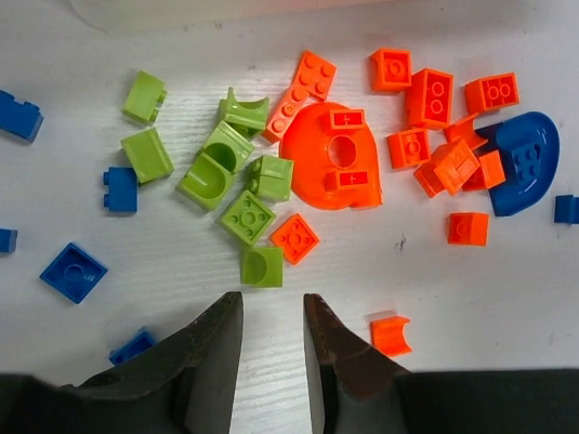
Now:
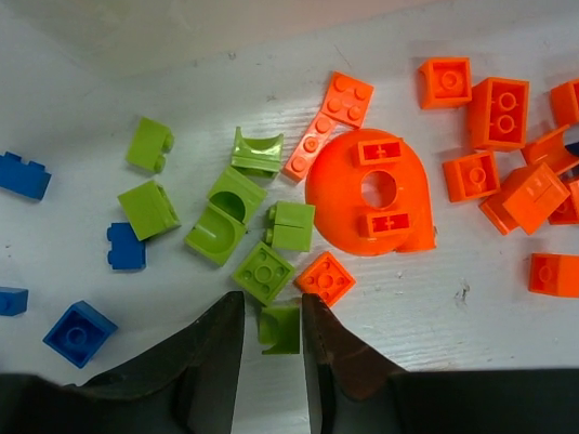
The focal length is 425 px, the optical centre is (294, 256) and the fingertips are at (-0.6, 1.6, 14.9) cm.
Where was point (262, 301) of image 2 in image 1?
[247, 242]
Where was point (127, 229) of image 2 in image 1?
[124, 174]
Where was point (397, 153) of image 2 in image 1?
[359, 121]
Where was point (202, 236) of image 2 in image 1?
[195, 183]
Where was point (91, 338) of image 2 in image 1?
[88, 274]
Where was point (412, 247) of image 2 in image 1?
[364, 203]
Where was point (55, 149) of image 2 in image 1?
[48, 94]
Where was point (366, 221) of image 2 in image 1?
[334, 176]
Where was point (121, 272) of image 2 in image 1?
[115, 215]
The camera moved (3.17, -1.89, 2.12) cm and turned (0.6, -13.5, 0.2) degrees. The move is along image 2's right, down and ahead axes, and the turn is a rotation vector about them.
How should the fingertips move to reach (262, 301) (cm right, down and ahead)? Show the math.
Match in image 1: (247, 242)
Lens distortion: small
With the camera's turn undone = (247, 242) rotated by (-0.6, 13.5, -0.2) degrees = (348, 246)
Parallax in x = 348 - 262 = 86 px
Pixels from centre = 348 - 294 = 54 px
Depth = (focal length * move right - pixels from centre * move ahead) / parallax = (425 * 3.17 - 54 * 2.12) / 86 = (1347.25 - 114.48) / 86 = 1232.77 / 86 = 14.3 cm
Right of the camera = (x - centre x) * depth / focal length = (262 - 294) * 14.3 / 425 = -1.1 cm
Down from the camera = (y - centre y) * depth / focal length = (301 - 256) * 14.3 / 425 = 1.5 cm
From the fingertips = (right, down, depth) - fingertips = (-1.1, 1.5, 14.3) - (-0.6, 1.6, 14.9) = (-0.5, -0.1, -0.6) cm
Is that point where the fingertips would close? yes
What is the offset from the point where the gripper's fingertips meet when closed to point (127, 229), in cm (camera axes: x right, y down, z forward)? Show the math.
Match in image 1: (124, 174)
Lens distortion: small
With the camera's turn undone = (124, 174) rotated by (-0.6, 13.5, -0.2) degrees = (232, 184)
Parallax in x = 232 - 127 = 105 px
Pixels from centre = 232 - 294 = -62 px
Depth = (focal length * move right - pixels from centre * move ahead) / parallax = (425 * 3.17 - (-62) * 2.12) / 105 = (1347.25 - (-131.44)) / 105 = 1478.69 / 105 = 14.1 cm
Right of the camera = (x - centre x) * depth / focal length = (127 - 294) * 14.1 / 425 = -5.5 cm
Down from the camera = (y - centre y) * depth / focal length = (229 - 256) * 14.1 / 425 = -0.9 cm
From the fingertips = (right, down, depth) - fingertips = (-5.5, -0.9, 14.1) - (-0.6, 1.6, 14.9) = (-4.9, -2.5, -0.8) cm
Is that point where the fingertips would close? no
